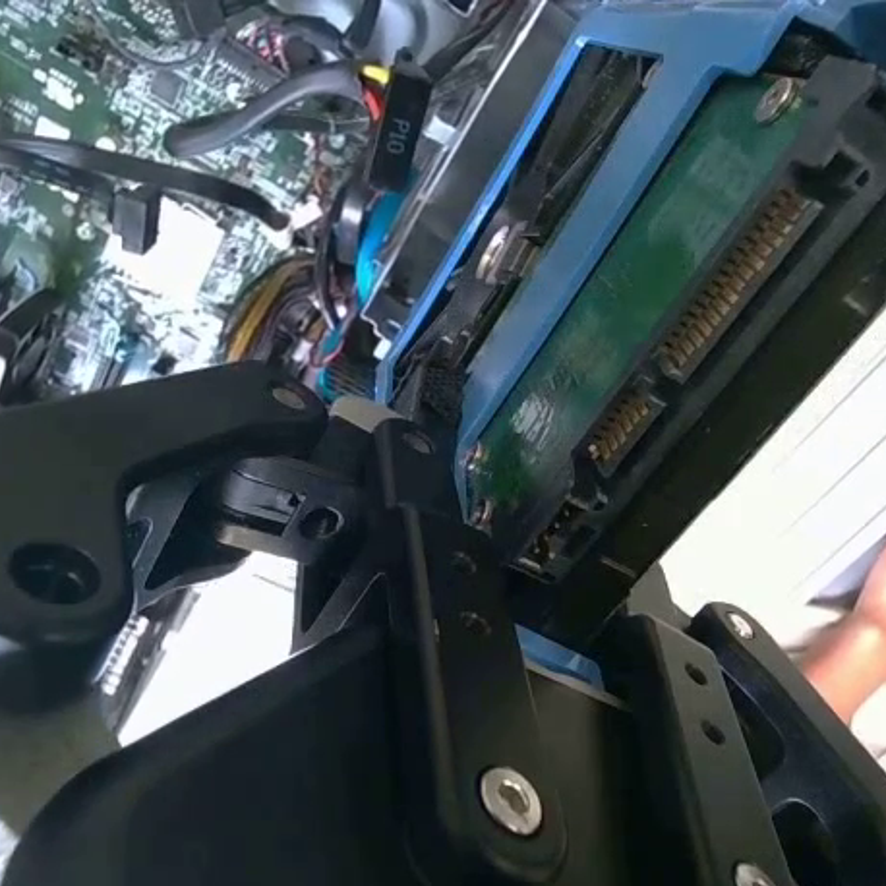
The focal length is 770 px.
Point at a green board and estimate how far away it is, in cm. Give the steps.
Pixel: (726, 155)
Edge pixels: (492, 512), (755, 109)
Span in the image = √((755 - 492)² + (512 - 109)²) = 481 px
Physical span ≈ 6.3 cm
Depth = focal length · physical span / span in the image = 770 · 6.3 / 481 = 10.1 cm
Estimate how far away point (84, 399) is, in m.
0.09
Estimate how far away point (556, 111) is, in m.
0.15
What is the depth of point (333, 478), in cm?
10.5
